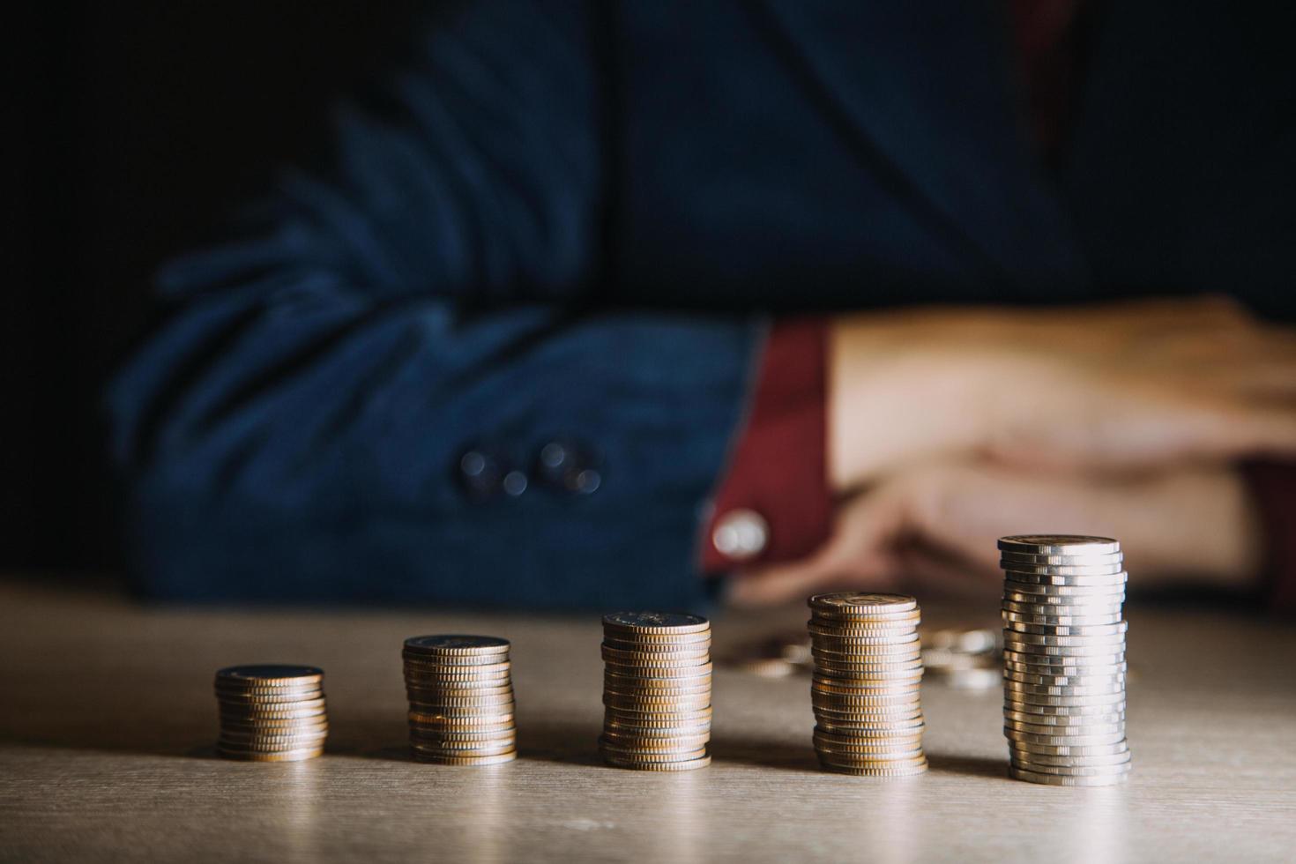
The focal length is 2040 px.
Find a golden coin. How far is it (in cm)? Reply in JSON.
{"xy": [862, 602], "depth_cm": 41.9}
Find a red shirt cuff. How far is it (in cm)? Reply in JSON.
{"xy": [777, 458], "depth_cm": 64.0}
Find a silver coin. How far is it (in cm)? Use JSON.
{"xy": [1059, 544], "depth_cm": 40.7}
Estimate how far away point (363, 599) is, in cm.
66.6
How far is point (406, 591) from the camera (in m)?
0.66
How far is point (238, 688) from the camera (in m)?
0.43
